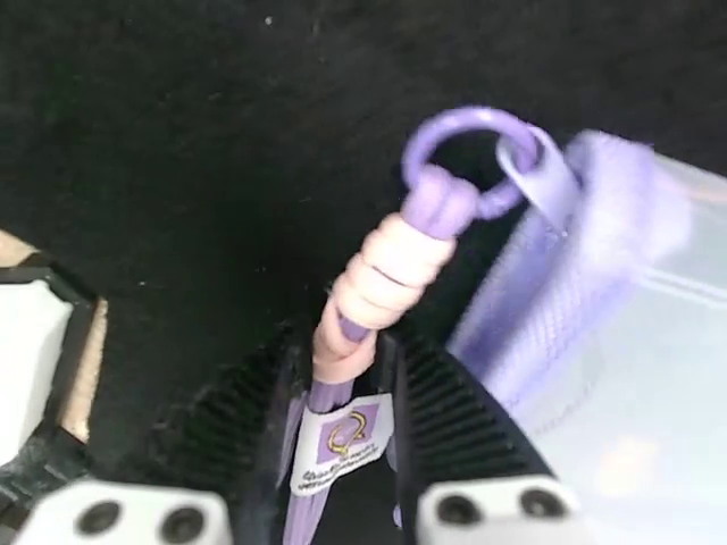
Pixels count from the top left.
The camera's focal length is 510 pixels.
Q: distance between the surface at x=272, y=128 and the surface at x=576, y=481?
14cm
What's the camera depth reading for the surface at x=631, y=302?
12cm
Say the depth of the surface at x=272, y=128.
10cm
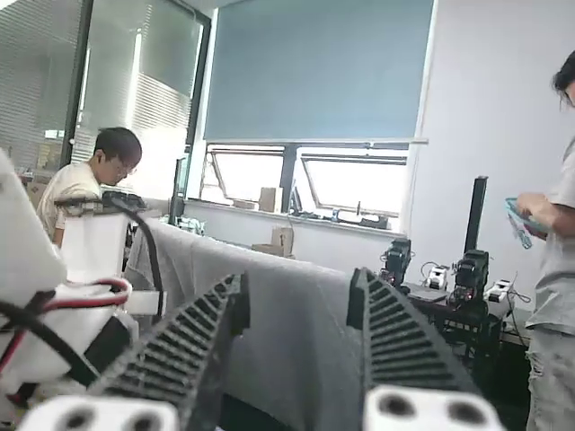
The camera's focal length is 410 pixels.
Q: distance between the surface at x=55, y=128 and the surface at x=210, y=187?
99cm
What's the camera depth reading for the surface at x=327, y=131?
223cm
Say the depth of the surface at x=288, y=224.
234cm
